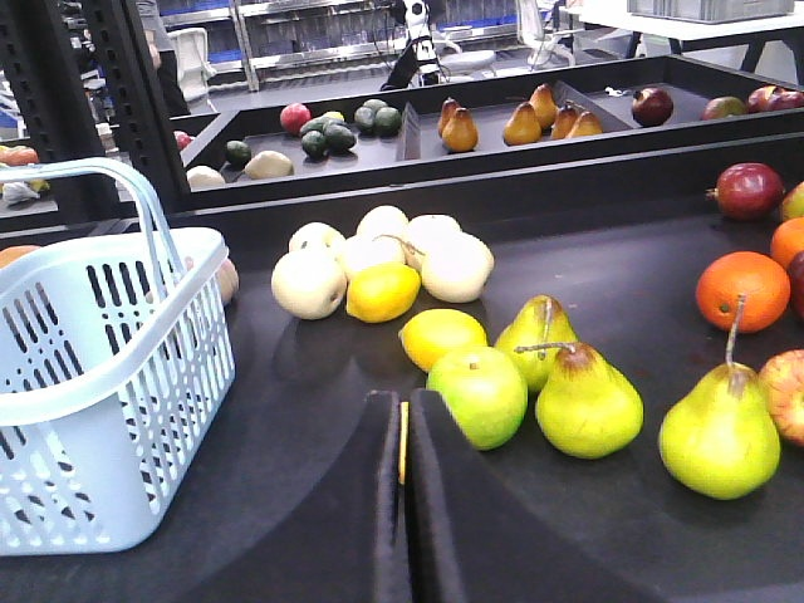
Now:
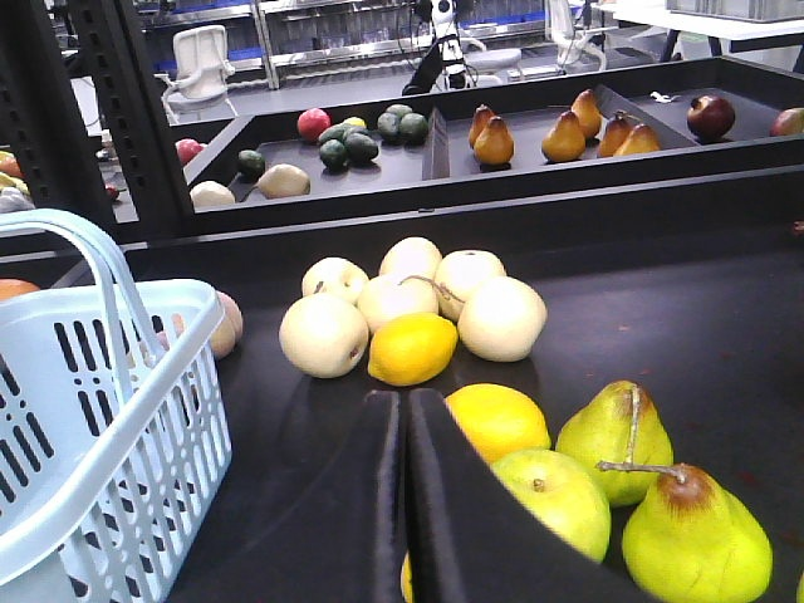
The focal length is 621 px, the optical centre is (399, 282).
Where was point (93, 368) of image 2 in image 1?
[118, 304]
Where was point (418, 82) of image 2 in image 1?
[395, 81]
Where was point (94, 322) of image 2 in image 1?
[120, 264]
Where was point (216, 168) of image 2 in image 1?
[207, 156]
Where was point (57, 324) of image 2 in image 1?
[88, 267]
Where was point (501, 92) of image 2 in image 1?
[469, 88]
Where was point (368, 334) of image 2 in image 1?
[346, 282]
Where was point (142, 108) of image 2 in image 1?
[146, 97]
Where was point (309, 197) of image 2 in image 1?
[293, 177]
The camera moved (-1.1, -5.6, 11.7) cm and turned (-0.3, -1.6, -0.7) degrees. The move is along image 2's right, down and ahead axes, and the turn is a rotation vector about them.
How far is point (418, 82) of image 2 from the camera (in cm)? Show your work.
In image 1: (395, 81)
Lens distortion: small
Corrected for the turn = (395, 81) rotated by (0.3, 1.6, 0.7) degrees = (415, 77)
Parallax in y = 77 - 82 = -5 px, too small to triangulate
Depth ≈ 247.0 cm
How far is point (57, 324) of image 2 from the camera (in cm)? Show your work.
In image 1: (88, 267)
Lens distortion: small
Corrected for the turn = (88, 267) rotated by (0.3, 1.6, 0.7) degrees = (110, 260)
Parallax in y = 260 - 324 = -64 px
Pixels from centre = 260 - 282 = -22 px
Depth = (focal length · move down - pixels from centre · move ahead) / parallax = (621 · (-5.6) - (-22) · 11.7) / (-64) = (-3477.6 - (-257.4)) / (-64) = -3220.2 / (-64) = 50.3 cm
